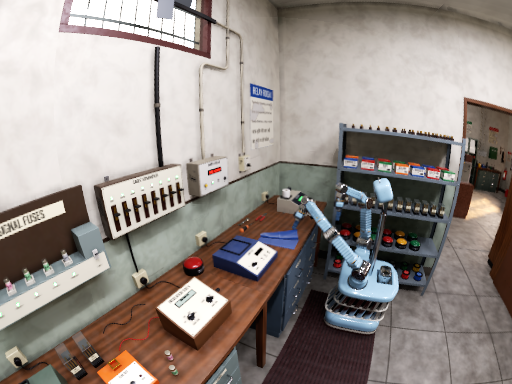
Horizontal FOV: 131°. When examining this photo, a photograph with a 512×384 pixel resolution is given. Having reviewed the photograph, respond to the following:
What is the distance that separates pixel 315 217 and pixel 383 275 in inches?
28.72

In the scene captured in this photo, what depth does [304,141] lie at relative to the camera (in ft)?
7.916

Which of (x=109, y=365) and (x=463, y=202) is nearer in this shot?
(x=109, y=365)

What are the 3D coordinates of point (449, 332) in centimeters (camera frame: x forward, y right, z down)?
(121.3, 179.8, 130.5)

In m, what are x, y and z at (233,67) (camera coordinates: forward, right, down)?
(1.537, -0.174, -0.962)

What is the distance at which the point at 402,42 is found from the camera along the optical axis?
1.574m

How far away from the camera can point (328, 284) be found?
86.71 inches

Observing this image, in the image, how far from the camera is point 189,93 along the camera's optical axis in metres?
1.202

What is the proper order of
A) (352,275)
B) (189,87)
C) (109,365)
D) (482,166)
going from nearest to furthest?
(109,365), (189,87), (352,275), (482,166)

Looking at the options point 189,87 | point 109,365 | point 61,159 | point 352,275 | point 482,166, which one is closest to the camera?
point 109,365

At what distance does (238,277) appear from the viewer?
1191mm

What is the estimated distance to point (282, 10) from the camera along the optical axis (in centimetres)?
202.2

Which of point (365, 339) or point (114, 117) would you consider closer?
point (114, 117)

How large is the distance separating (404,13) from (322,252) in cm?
300.3

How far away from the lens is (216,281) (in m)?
1.153

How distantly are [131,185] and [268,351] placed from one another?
1.547 metres

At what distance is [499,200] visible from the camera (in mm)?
4161

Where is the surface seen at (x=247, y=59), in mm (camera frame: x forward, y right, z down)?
(1688, -73, -1139)

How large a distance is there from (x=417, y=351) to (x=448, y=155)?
187.8 cm

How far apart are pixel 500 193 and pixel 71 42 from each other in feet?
35.887

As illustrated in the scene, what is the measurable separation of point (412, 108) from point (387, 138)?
43.0 cm

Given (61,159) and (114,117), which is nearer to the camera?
(61,159)

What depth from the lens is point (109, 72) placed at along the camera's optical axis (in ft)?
2.400
